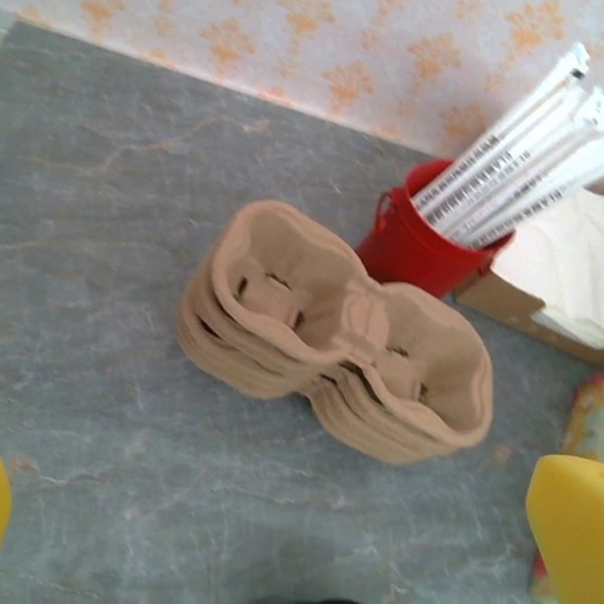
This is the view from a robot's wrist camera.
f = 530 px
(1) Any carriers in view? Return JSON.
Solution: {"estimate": true}
